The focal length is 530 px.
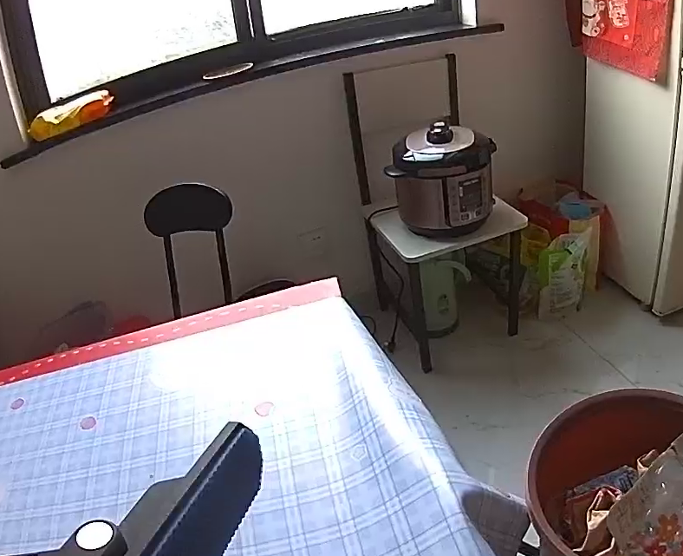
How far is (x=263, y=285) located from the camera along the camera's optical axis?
1744mm

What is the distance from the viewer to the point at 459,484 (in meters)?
0.443

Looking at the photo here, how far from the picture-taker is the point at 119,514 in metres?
0.530

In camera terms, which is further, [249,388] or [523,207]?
[523,207]

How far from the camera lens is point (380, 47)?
1.481m

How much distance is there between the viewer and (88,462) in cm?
60.3

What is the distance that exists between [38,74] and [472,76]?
1.369 m

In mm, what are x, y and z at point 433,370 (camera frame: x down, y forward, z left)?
(289, 1627, -282)

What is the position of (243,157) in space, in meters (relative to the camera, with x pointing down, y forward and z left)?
(-0.348, 1.536, 0.297)

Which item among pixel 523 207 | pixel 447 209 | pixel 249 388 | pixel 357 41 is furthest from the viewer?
pixel 523 207

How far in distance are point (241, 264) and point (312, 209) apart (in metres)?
0.288

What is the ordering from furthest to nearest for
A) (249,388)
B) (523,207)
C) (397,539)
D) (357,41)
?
(523,207)
(357,41)
(249,388)
(397,539)

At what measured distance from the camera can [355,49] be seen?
145.9 centimetres

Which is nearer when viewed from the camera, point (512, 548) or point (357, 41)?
point (512, 548)

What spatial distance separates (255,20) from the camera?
1.457 metres

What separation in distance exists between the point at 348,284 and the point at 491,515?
4.756 ft

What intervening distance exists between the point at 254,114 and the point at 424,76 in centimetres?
53.6

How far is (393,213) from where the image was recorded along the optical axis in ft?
5.302

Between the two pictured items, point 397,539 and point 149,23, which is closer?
point 397,539

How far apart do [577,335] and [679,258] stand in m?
0.422

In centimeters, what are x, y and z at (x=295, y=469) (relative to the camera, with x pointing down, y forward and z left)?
(20.1, 54.3, 5.6)

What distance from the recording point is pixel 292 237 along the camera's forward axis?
171.4cm

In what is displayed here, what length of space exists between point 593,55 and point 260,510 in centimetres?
159.3
